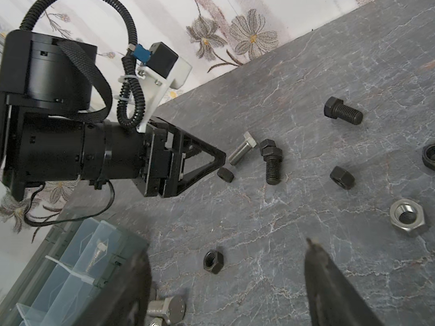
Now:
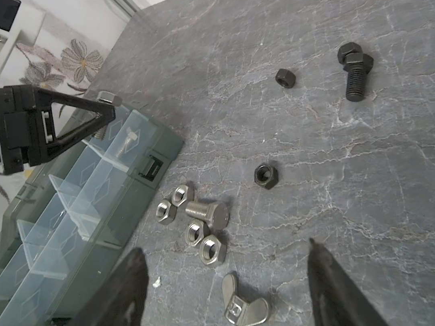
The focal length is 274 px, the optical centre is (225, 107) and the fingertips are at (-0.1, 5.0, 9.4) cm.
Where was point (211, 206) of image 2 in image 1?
[167, 300]
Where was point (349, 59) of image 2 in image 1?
[265, 152]
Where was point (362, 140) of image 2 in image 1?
[281, 215]
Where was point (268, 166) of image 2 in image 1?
[214, 252]
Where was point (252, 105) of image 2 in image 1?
[203, 200]
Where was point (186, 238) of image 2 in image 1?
out of view
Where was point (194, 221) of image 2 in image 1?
[154, 321]
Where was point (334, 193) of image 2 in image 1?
[263, 265]
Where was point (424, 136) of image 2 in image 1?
[319, 204]
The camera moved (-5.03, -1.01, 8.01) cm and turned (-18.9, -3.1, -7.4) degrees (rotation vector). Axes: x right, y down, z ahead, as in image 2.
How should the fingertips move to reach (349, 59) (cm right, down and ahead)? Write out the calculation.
In image 1: (265, 152)
Lens distortion: small
Without the rotation = (265, 152) rotated by (18.9, 3.1, 7.4) degrees = (280, 67)
Disparity in x = 280 - 349 = -69 px
Pixels from centre = 280 - 225 = 55 px
Depth = (focal length * move right - pixels from centre * move ahead) / disparity = (274 * (-5.03) - 55 * 8.01) / (-69) = (-1378.22 - 440.55) / (-69) = -1818.77 / (-69) = 26.4 cm
Right of the camera ≈ 11.9 cm
Down from the camera ≈ -4.2 cm
Offset = (right, down, depth) - fingertips = (11.9, -4.2, 26.4) - (-0.1, 5.0, 9.4) = (12.0, -9.2, 17.0) cm
Would the fingertips close on that exact spot? no
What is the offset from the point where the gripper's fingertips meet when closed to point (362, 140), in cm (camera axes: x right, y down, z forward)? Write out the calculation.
In image 1: (281, 215)
Lens distortion: small
Without the rotation = (281, 215) rotated by (18.9, 3.1, 7.4) degrees = (284, 127)
Disparity in x = 284 - 362 = -78 px
Pixels from centre = 284 - 225 = 59 px
Depth = (focal length * move right - pixels from centre * move ahead) / disparity = (274 * (-5.03) - 59 * 8.01) / (-78) = (-1378.22 - 472.59) / (-78) = -1850.81 / (-78) = 23.7 cm
Right of the camera ≈ 11.8 cm
Down from the camera ≈ 2.7 cm
Offset = (right, down, depth) - fingertips = (11.8, 2.7, 23.7) - (-0.1, 5.0, 9.4) = (11.9, -2.3, 14.3) cm
Would the fingertips close on that exact spot? no
